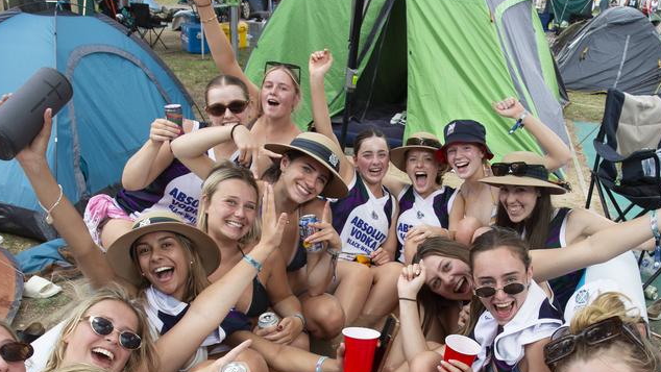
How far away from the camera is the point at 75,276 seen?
5077mm

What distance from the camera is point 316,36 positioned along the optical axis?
845cm

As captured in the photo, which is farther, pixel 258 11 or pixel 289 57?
pixel 258 11

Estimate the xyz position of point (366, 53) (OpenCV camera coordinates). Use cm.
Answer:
(48, -165, 833)

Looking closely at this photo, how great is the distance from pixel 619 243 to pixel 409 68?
507 cm

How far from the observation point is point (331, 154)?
3771 mm

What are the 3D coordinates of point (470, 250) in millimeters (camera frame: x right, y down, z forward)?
(674, 311, 3003)

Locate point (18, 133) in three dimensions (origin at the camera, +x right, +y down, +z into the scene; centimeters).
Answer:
(-129, -20, 280)

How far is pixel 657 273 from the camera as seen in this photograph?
4.78m

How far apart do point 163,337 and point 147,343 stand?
10.8 inches

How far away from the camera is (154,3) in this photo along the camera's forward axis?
1899 cm

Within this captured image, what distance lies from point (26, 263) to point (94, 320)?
3264 millimetres

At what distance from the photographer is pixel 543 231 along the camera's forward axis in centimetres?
363

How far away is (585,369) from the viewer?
5.40 feet

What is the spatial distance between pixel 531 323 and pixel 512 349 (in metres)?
0.14

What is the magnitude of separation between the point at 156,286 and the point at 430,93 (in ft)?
18.0

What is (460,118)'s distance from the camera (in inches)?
305

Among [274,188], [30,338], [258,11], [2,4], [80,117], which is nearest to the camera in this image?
[30,338]

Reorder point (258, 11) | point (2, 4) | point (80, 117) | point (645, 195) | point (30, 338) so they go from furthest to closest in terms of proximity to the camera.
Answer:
point (258, 11) > point (2, 4) > point (80, 117) > point (645, 195) > point (30, 338)

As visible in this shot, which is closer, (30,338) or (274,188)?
(30,338)

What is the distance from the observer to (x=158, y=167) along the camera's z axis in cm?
410

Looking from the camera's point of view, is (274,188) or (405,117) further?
(405,117)

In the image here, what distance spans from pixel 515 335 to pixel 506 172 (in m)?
1.38
